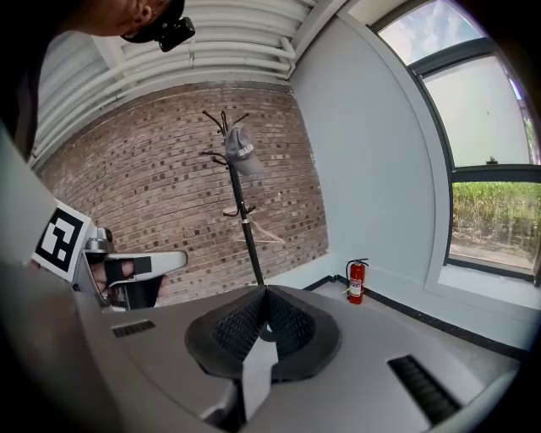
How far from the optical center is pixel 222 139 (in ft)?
3.368

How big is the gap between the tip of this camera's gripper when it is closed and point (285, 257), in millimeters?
1249

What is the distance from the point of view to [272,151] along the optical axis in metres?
1.197

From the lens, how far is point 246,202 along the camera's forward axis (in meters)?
1.135

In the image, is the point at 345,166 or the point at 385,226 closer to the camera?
the point at 385,226

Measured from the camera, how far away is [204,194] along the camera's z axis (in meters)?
1.005

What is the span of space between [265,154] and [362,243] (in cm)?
127.4

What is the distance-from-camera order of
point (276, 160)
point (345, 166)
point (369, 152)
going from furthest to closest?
point (276, 160)
point (345, 166)
point (369, 152)

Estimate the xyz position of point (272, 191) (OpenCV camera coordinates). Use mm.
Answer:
(41, -276, 1215)

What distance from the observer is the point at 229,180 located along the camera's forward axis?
1.073 meters

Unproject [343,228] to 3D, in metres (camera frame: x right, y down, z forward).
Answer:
(0.801, 0.092, 1.246)

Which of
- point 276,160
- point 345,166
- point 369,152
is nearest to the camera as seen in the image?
point 369,152

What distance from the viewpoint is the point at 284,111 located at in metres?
1.219

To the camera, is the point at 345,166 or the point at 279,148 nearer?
the point at 345,166

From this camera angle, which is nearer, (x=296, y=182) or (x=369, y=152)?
(x=369, y=152)

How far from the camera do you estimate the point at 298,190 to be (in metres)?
1.315

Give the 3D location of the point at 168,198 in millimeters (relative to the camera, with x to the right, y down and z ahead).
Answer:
(-829, -182, 901)

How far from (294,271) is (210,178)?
1229 millimetres

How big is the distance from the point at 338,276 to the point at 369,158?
4.373 ft

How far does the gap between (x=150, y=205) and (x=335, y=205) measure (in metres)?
1.767

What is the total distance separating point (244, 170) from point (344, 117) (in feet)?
3.488

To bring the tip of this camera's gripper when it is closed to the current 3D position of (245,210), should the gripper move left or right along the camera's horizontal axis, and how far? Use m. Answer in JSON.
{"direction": "left", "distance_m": 0.143}

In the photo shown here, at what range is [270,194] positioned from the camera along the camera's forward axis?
1210 millimetres

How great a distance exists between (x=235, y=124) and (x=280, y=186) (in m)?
0.769

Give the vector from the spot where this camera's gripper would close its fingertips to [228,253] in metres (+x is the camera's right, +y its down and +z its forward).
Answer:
(-0.347, 0.243, 0.992)

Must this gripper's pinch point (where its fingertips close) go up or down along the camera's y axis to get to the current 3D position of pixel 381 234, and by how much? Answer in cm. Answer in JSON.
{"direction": "down", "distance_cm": 6.8}

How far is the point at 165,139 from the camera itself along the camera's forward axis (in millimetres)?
843
